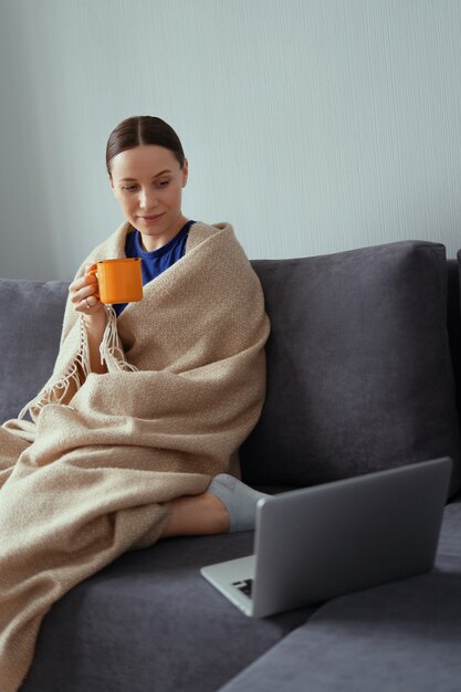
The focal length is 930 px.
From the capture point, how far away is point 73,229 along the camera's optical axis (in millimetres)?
2729

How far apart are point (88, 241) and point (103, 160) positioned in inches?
9.3

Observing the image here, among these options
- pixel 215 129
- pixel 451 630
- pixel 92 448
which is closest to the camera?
pixel 451 630

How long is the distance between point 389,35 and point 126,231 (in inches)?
28.6

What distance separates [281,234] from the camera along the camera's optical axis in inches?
91.0

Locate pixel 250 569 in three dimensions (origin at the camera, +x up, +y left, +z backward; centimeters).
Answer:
(-33, -3, -137)

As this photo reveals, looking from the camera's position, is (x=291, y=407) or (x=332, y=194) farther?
(x=332, y=194)

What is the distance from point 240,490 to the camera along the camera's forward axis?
1.67 m

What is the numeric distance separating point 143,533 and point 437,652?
1.93 ft

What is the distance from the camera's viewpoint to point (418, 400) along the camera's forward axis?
173 centimetres

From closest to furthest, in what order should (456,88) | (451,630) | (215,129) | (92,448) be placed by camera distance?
(451,630)
(92,448)
(456,88)
(215,129)

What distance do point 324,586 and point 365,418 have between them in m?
0.55

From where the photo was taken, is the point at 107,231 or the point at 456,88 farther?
the point at 107,231

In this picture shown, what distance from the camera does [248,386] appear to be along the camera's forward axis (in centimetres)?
186

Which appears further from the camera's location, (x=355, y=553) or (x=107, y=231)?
(x=107, y=231)

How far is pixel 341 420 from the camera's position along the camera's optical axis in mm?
1787

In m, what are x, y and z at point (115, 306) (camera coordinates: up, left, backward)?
(0.08, 0.25, -2.01)

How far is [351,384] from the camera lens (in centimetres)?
178

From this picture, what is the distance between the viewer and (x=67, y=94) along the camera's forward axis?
8.74 ft

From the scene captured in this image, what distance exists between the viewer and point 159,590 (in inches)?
53.4

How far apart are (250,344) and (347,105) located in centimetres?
65

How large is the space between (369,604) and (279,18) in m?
1.49

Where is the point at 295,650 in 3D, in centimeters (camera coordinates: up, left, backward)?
(-37, -8, -113)
